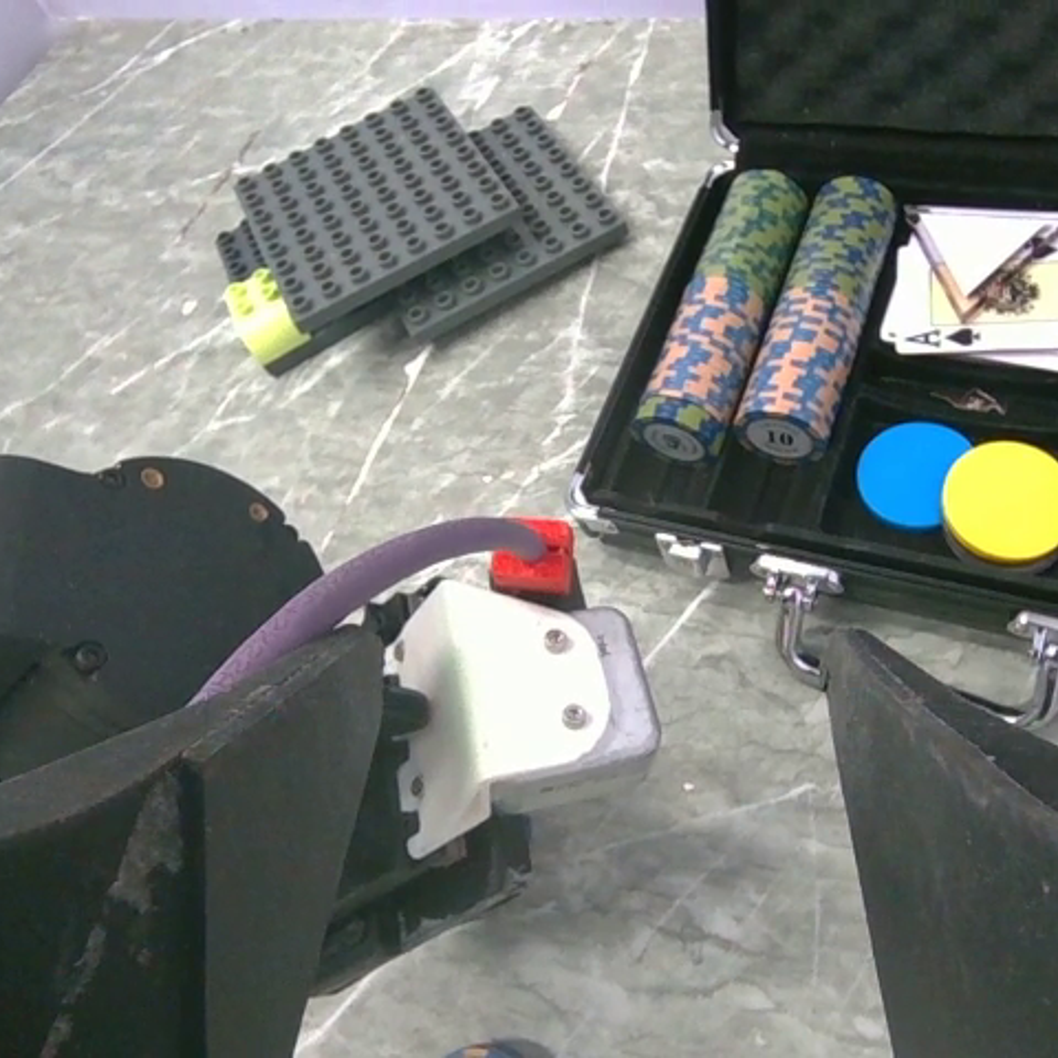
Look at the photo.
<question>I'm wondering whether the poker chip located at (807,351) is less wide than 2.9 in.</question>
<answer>Yes</answer>
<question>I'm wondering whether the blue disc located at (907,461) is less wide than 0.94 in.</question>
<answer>No</answer>
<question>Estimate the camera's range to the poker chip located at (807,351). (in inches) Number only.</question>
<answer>15.5</answer>
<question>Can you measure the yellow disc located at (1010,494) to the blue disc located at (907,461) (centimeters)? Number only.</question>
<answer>4.5</answer>
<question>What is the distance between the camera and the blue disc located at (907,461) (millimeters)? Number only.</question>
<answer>397</answer>
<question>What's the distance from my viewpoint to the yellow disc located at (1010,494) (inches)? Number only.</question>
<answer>14.6</answer>
